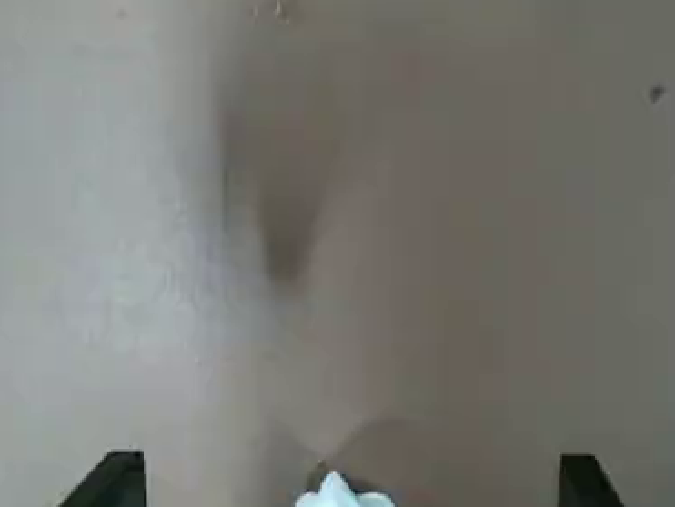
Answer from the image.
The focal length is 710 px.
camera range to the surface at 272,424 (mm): 214
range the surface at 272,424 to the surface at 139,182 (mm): 80
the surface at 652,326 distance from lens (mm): 196
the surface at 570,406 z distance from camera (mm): 205
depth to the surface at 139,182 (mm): 196
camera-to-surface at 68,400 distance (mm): 216
